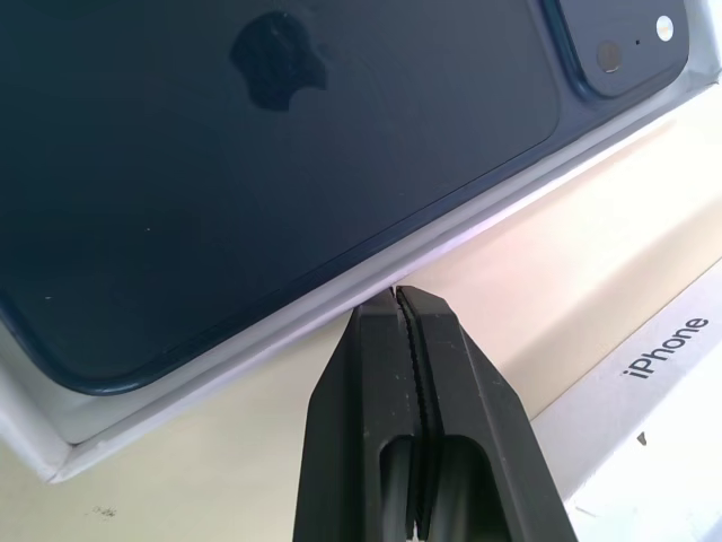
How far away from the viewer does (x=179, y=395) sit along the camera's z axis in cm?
8.3

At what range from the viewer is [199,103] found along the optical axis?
7.9 centimetres

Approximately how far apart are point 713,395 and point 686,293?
1.55 inches

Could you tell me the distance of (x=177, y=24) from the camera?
0.254 ft

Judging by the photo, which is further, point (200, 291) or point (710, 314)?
point (710, 314)

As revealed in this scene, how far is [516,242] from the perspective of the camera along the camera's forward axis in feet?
0.389

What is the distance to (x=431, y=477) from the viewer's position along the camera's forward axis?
6.0cm

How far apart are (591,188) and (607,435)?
67mm

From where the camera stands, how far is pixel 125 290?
0.078 m

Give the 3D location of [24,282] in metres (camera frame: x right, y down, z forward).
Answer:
(-0.055, 0.002, 0.073)

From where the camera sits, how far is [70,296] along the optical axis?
7.6 centimetres

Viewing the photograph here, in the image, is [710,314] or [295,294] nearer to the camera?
[295,294]

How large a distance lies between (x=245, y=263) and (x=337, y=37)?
4.7 centimetres

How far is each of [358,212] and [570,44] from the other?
0.070m

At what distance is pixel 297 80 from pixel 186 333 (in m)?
0.052

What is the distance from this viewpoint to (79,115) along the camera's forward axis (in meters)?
0.074

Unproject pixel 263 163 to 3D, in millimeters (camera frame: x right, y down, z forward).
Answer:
(-17, -20, 84)

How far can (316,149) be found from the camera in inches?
3.42

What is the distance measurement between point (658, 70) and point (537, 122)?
0.047 m

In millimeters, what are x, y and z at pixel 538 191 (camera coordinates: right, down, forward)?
(45, -19, 108)

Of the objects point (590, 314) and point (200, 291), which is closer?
point (200, 291)
